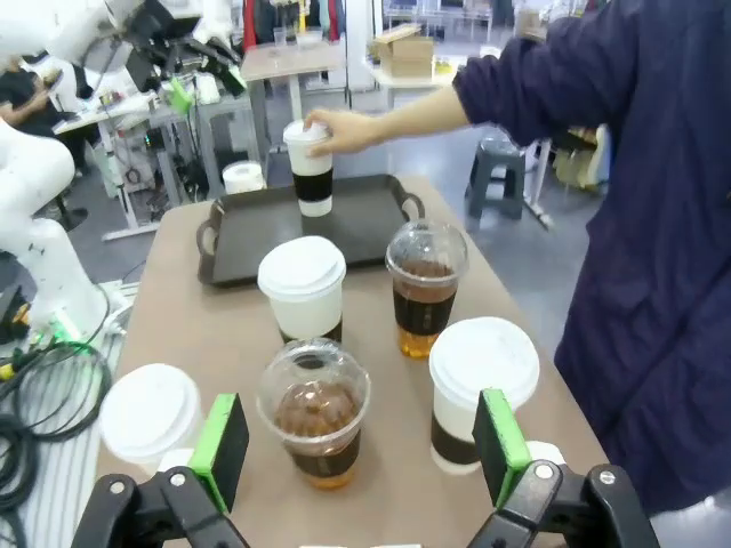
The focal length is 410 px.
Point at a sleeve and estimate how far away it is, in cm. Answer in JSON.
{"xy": [572, 79], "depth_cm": 41.2}
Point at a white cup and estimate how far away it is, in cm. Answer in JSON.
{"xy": [151, 417], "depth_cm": 26.9}
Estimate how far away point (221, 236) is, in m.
0.739
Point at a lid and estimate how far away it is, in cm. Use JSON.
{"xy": [478, 354], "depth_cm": 31.5}
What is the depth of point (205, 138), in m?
2.095
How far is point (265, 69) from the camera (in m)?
2.023
